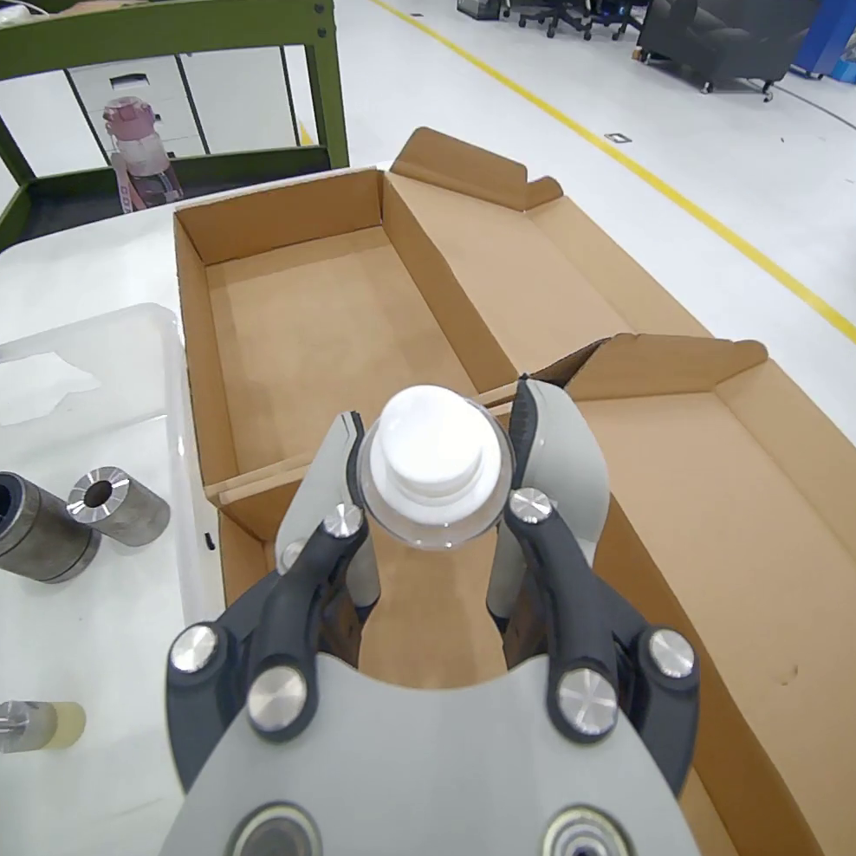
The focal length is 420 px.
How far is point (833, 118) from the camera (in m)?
2.707
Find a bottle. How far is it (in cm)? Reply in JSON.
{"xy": [128, 118], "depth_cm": 64.9}
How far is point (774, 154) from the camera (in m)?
2.170
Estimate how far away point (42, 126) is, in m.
1.971
